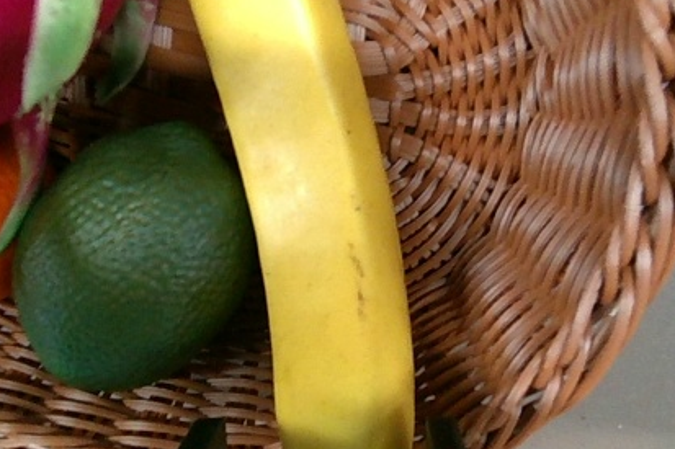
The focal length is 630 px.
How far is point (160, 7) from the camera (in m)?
0.203
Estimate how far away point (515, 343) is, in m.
0.163
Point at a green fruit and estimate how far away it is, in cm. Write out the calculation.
Pixel: (136, 253)
Endpoints: (39, 357), (227, 161)
Size in the image = √((227 − 39)² + (357 − 161)²) = 272 px
True size ≈ 7.7 cm
Distance = focal length × true size ÷ size in the image = 630 × 7.7 ÷ 272 = 17.8 cm
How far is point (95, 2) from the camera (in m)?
0.142
